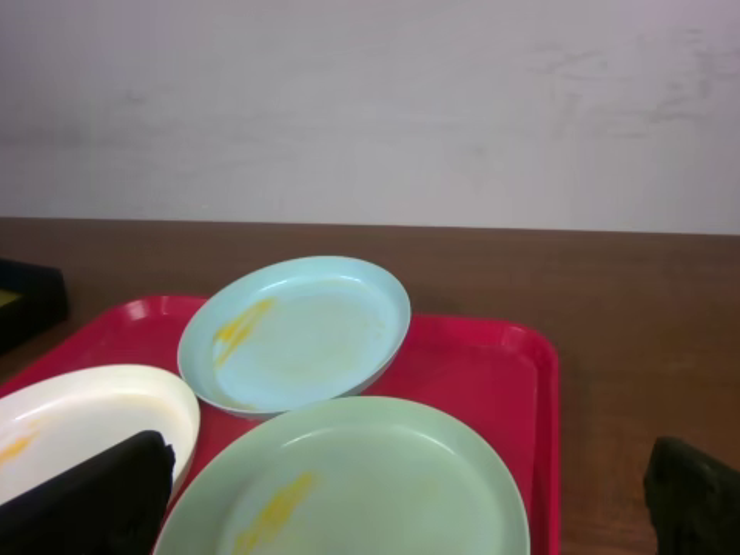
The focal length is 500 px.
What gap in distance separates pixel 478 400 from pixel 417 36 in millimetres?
397

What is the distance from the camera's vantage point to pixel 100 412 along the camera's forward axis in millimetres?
383

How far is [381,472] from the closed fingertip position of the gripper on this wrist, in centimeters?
22.2

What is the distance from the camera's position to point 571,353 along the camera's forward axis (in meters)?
0.389

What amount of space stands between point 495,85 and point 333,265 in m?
0.269

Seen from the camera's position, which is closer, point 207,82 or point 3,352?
point 3,352

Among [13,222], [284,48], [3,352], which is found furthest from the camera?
[13,222]

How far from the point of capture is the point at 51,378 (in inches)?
15.65

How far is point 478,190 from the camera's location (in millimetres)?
599

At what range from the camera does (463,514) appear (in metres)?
0.268

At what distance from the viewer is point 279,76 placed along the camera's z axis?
60.7 centimetres

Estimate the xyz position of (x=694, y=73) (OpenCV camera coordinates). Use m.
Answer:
(0.327, -0.206, 0.476)

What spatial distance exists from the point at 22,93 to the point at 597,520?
86.1 cm

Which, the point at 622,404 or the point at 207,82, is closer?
the point at 622,404

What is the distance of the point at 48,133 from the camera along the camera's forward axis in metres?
0.749

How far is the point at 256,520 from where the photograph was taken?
0.283 metres

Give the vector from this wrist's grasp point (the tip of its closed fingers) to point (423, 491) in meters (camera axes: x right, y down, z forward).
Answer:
(0.024, 0.088, 0.191)

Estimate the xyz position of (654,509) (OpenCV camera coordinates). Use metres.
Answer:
(0.053, 0.043, 0.088)

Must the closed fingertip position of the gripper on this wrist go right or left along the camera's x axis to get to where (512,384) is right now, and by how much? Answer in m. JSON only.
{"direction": "right", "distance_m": 0.100}

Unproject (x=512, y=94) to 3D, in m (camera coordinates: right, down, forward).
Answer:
(0.157, -0.201, 0.537)

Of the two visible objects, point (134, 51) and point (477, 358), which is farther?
point (134, 51)

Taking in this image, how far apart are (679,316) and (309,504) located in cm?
34.1

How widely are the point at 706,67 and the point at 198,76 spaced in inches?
22.65

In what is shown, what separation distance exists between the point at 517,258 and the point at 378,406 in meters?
0.282

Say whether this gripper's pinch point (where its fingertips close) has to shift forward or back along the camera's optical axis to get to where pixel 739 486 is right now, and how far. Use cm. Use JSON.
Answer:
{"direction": "back", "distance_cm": 2.7}

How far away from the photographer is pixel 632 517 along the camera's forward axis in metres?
0.261

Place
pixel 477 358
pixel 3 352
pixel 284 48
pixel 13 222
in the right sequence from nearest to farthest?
pixel 477 358 < pixel 3 352 < pixel 284 48 < pixel 13 222
